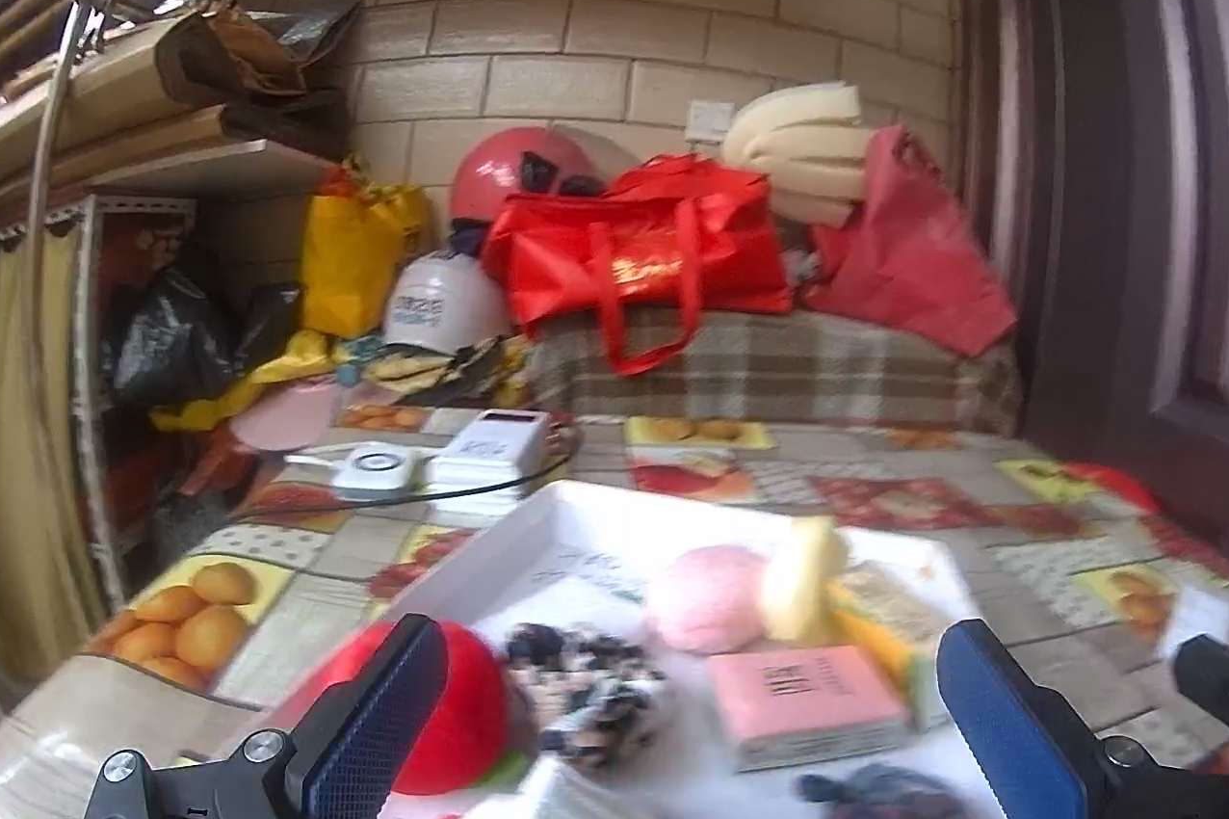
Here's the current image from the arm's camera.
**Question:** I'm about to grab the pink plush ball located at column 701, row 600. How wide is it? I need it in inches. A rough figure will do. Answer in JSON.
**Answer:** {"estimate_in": 2}

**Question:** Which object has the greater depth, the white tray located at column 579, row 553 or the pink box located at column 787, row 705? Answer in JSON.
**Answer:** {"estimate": "white tray"}

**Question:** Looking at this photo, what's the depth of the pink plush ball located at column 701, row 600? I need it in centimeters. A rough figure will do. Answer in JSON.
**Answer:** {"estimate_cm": 26}

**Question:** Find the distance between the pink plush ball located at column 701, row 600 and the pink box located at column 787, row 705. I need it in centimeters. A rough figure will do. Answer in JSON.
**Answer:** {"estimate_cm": 7}

